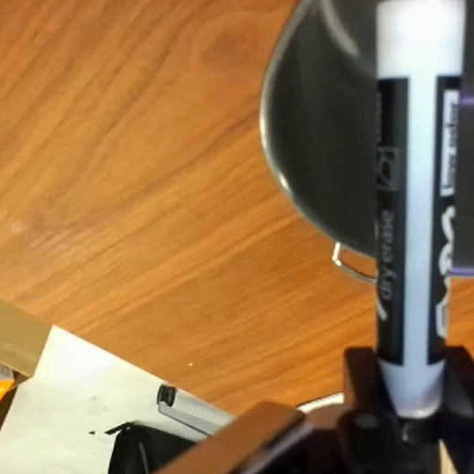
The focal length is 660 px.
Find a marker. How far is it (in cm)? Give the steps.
Pixel: (419, 207)
Edge pixels: (378, 207), (454, 207)
Apparent span = 454 − 378 = 76 px
Real span ≈ 1.6 cm
Depth = focal length × real span ÷ apparent span = 660 × 1.6 ÷ 76 = 13.9 cm
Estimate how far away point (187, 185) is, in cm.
26.5
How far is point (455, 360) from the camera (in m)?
0.157
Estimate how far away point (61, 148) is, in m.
0.257
